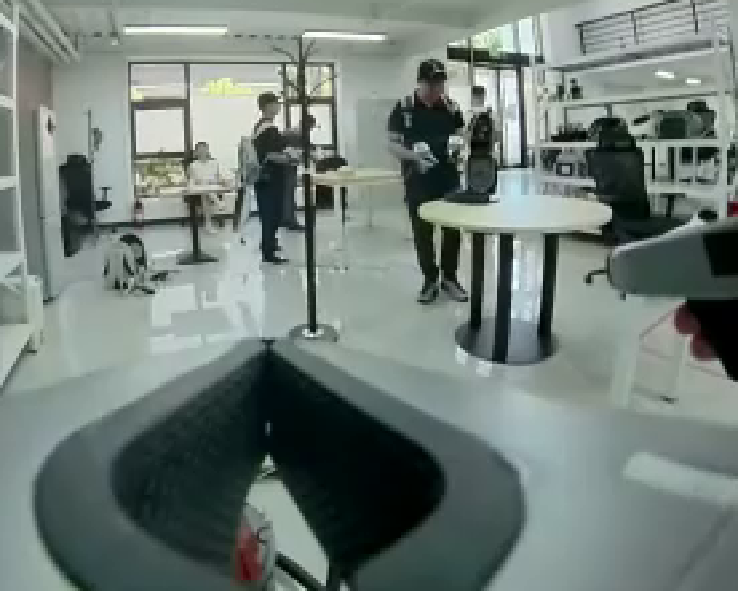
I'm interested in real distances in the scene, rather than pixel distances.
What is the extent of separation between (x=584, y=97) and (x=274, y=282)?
12.393 ft

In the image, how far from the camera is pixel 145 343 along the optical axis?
2.124 m

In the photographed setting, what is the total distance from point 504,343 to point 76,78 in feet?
16.956

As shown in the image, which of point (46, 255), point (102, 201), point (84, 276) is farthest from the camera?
point (102, 201)

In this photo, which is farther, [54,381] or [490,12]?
[490,12]

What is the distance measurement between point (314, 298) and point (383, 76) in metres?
3.552

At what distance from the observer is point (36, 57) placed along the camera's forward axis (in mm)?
3024

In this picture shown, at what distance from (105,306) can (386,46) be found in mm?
4330

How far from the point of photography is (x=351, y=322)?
253.7 centimetres

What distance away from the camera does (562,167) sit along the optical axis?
4.209m

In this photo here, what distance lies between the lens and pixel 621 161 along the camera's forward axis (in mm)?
2903

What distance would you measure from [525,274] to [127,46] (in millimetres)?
4896

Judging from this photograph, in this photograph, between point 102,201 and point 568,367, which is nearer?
point 568,367

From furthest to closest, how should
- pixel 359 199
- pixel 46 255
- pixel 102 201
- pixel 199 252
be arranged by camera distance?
pixel 359 199 → pixel 102 201 → pixel 199 252 → pixel 46 255

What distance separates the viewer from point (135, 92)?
12.624 ft

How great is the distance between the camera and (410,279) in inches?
128.95

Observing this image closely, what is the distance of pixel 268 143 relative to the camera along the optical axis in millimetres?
3205

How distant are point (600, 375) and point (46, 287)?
3360mm

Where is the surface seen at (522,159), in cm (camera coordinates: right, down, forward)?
(216.2, -174.3, 537.5)

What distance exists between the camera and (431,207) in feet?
7.070

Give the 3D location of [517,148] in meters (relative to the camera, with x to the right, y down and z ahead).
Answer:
(2.084, -1.876, 5.308)

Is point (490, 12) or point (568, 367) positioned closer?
point (568, 367)

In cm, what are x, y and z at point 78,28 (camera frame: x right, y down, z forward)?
(-334.9, -297.3, 321.2)
